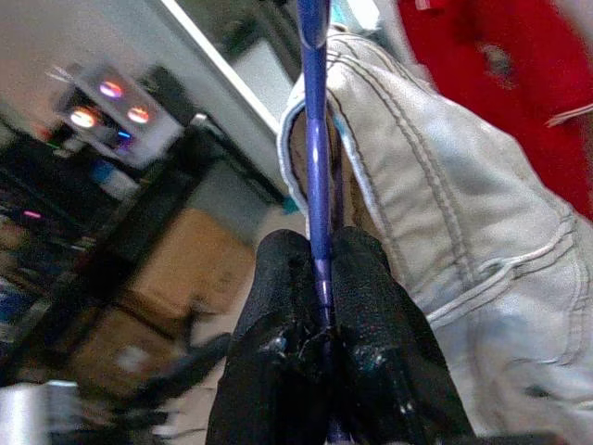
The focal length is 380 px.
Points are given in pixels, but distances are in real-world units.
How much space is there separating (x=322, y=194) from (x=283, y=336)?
0.037m

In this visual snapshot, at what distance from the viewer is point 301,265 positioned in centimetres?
7.7

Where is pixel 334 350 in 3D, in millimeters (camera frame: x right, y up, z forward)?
(6, -23, 65)

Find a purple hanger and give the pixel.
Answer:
(312,111)

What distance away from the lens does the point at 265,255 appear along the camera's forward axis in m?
0.080

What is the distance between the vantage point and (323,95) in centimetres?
8.3

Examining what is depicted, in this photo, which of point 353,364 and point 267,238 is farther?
point 267,238

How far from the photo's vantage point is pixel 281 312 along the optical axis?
0.211 ft

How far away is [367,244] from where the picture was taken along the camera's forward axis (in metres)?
0.083

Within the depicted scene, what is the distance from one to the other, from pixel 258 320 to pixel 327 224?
0.101 ft

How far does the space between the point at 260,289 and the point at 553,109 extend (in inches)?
22.56

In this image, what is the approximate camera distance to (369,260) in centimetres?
7.6

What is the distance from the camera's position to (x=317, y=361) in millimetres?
63

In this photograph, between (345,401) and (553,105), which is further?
(553,105)

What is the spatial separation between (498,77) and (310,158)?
638 mm

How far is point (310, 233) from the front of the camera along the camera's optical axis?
86 mm

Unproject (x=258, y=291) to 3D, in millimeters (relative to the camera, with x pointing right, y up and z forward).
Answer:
(-7, -14, 71)

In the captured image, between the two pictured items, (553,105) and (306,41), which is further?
(553,105)
